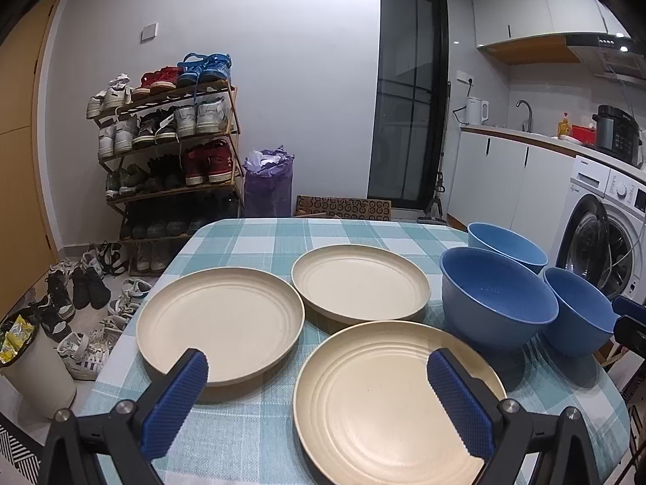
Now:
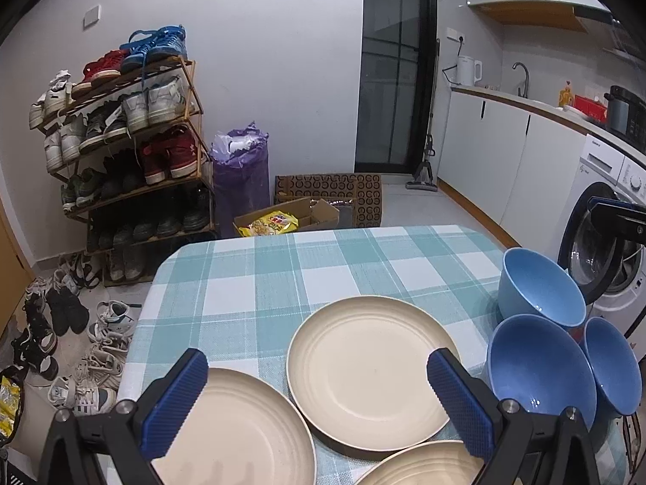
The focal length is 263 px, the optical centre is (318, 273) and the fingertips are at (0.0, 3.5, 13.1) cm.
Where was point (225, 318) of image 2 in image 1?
[248, 255]
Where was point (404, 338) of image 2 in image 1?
[386, 273]
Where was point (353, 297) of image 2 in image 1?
[347, 245]
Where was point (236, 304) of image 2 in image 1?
[259, 248]
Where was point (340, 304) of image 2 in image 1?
[337, 248]
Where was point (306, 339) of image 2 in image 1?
[309, 263]
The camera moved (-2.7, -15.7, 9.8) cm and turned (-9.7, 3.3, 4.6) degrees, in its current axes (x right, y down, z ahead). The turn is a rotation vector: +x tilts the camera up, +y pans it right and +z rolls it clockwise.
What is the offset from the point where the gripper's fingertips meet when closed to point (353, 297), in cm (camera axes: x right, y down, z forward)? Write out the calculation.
Same point in image 1: (347, 245)
Lens distortion: small
Corrected for the turn = (347, 245) rotated by (9.7, -3.3, -4.6) degrees = (328, 197)
Parallax in y = 197 - 297 = -100 px
Pixels from centre = 197 - 273 = -76 px
Depth = (focal length * move down - pixels from centre * move ahead) / parallax = (263 * (-15.7) - (-76) * 9.8) / (-100) = (-4129.1 - (-744.8)) / (-100) = -3384.3 / (-100) = 33.8 cm
Right of the camera = (x - centre x) * depth / focal length = (353 - 318) * 33.8 / 263 = 4.5 cm
Down from the camera = (y - centre y) * depth / focal length = (297 - 273) * 33.8 / 263 = 3.1 cm
From the fingertips = (right, down, depth) - fingertips = (4.5, 3.1, 33.8) - (0.0, 3.5, 13.1) = (4.5, -0.4, 20.7) cm
Would closing now pinch that exact spot? no
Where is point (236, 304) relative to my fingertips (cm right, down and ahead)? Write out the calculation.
Same point in image 1: (259, 248)
Lens distortion: small
Corrected for the turn = (259, 248) rotated by (9.7, -3.3, -4.6) degrees = (237, 207)
Parallax in y = 207 - 304 = -97 px
Pixels from centre = 207 - 273 = -66 px
Depth = (focal length * move down - pixels from centre * move ahead) / parallax = (263 * (-15.7) - (-66) * 9.8) / (-97) = (-4129.1 - (-646.8)) / (-97) = -3482.3 / (-97) = 35.9 cm
Right of the camera ≈ -11.6 cm
Down from the camera ≈ 4.4 cm
From the fingertips = (right, down, depth) - fingertips = (-11.6, 4.4, 35.9) - (0.0, 3.5, 13.1) = (-11.6, 0.9, 22.8) cm
Would closing now pinch that exact spot? no
